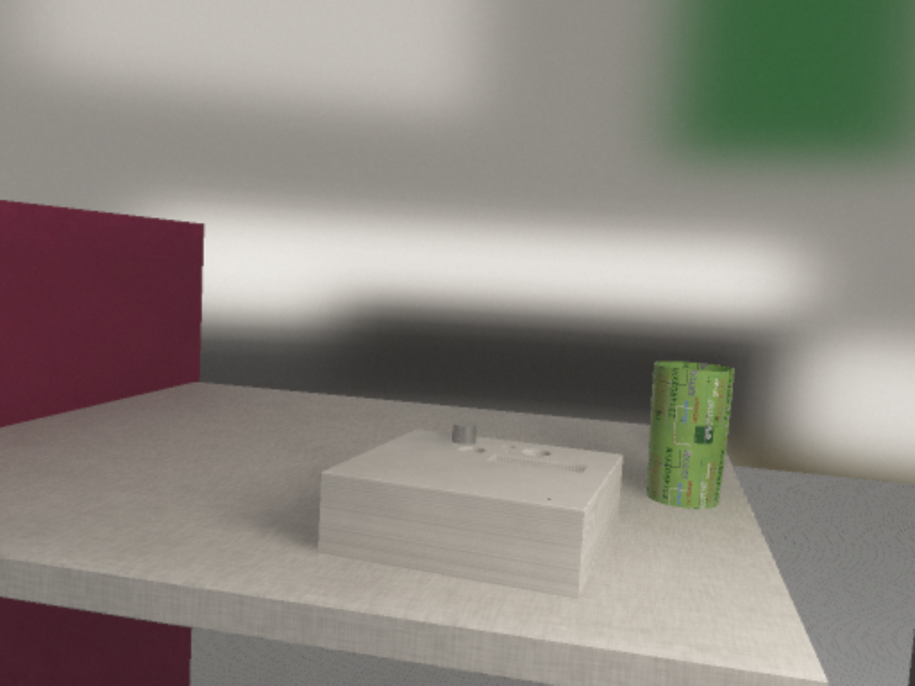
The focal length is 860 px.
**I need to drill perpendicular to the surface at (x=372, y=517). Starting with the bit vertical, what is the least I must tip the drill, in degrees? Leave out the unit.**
90

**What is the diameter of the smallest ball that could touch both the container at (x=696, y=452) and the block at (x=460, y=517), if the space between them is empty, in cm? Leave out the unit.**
8.7

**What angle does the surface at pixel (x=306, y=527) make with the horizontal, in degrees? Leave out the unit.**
0

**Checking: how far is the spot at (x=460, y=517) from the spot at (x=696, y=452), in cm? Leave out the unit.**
30.2

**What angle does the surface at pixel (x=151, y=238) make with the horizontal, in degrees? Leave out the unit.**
90

